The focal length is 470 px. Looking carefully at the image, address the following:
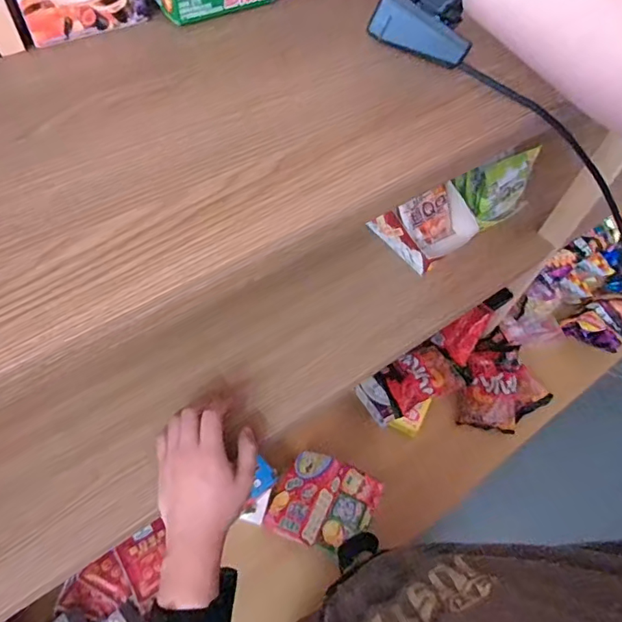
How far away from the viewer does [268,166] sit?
29.1cm

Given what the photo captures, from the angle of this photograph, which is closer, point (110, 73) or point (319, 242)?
point (319, 242)

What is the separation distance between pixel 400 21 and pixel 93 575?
2.682ft

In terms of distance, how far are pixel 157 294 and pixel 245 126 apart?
134 mm

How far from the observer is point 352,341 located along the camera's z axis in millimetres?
633

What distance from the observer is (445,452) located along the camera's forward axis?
3.095 ft

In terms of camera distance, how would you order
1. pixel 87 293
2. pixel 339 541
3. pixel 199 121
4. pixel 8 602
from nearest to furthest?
pixel 87 293, pixel 199 121, pixel 8 602, pixel 339 541

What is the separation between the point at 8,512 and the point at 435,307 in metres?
0.579

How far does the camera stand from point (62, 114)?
0.304 m

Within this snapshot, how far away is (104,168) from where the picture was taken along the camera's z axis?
0.280 metres

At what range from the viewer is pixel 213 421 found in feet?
1.585

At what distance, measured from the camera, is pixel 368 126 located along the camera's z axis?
320mm

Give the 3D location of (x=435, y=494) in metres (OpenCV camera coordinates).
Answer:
(0.250, 0.367, 0.945)

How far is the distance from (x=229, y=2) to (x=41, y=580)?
55.5cm

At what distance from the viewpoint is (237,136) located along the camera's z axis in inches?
11.84

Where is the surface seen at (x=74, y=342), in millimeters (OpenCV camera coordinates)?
(-113, 15, 226)

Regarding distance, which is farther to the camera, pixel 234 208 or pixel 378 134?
pixel 378 134

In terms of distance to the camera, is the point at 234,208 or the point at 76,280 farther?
the point at 234,208

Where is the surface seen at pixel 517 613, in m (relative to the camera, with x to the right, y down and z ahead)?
(0.128, 0.188, 0.294)

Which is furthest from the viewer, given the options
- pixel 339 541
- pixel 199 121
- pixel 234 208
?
pixel 339 541

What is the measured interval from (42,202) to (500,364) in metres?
0.845

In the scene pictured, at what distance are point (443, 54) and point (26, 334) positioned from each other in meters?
0.308

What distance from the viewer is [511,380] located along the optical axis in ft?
2.998
